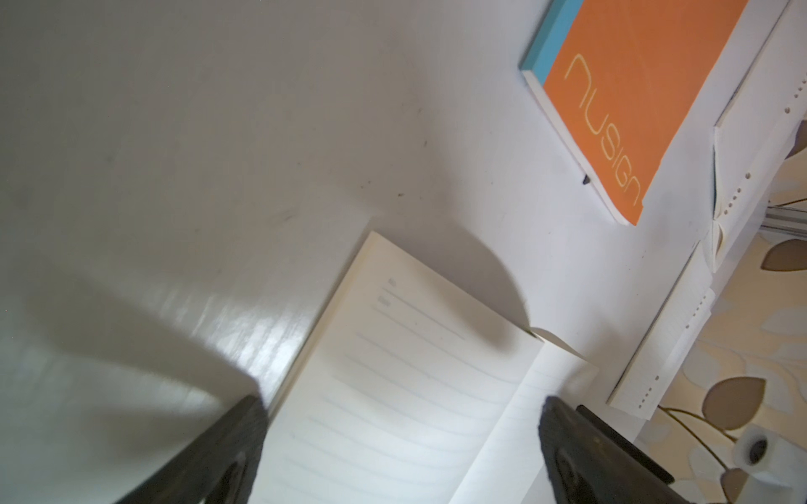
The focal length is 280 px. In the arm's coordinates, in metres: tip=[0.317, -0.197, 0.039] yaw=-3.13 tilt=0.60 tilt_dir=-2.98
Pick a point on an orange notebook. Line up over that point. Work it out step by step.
Orange notebook: at (620, 60)
Spot straight below the gripper: (369, 364)
Error right in the image ≈ 0.137 m
Error up in the image ≈ 0.112 m
Image right, in the arm's axes = (cos(yaw), sin(yaw)) = (cos(-3.13), sin(-3.13)) = (-1.000, -0.012)
Image up, in the arm's axes = (-sin(yaw), cos(yaw)) = (0.012, -1.000)
Move = error right × image right + error up × image up = 0.137 × (-1.000, -0.012) + 0.112 × (0.012, -1.000) = (-0.136, -0.114) m
Goal = tip + move = (0.317, -0.197) + (-0.136, -0.114) = (0.181, -0.311) m
Distance to move = √((-0.136)² + (-0.114)²) = 0.177 m
Lined up already (within 0.02 m)? 0.177 ≥ 0.02, so no
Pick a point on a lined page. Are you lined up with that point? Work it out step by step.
Lined page: at (416, 368)
Spot straight below the gripper: (369, 364)
Error right in the image ≈ 0.022 m
Error up in the image ≈ -0.011 m
Image right, in the arm's axes = (cos(yaw), sin(yaw)) = (cos(-3.13), sin(-3.13)) = (-1.000, -0.012)
Image up, in the arm's axes = (-sin(yaw), cos(yaw)) = (0.012, -1.000)
Move = error right × image right + error up × image up = 0.022 × (-1.000, -0.012) + (-0.011) × (0.012, -1.000) = (-0.022, 0.011) m
Goal = tip + move = (0.317, -0.197) + (-0.022, 0.011) = (0.295, -0.186) m
Distance to move = √((-0.022)² + 0.011²) = 0.025 m
Lined up (within 0.02 m)? 0.025 ≥ 0.02, so no
